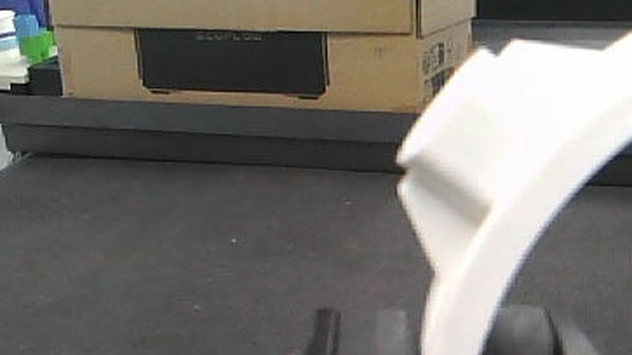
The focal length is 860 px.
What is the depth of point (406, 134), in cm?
95.6
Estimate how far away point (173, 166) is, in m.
1.060
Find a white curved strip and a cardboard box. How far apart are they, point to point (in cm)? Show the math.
White curved strip: at (531, 117), depth ≈ 8.7 cm
Cardboard box: at (279, 9), depth ≈ 97.9 cm
Difference in the image plane ≈ 23.8 cm
Depth difference = 97.9 − 8.7 = 89.2 cm
Total distance = √(difference in the image plane² + depth difference²) = √(23.8² + 89.2²) = 92.3 cm
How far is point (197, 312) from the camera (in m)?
0.757
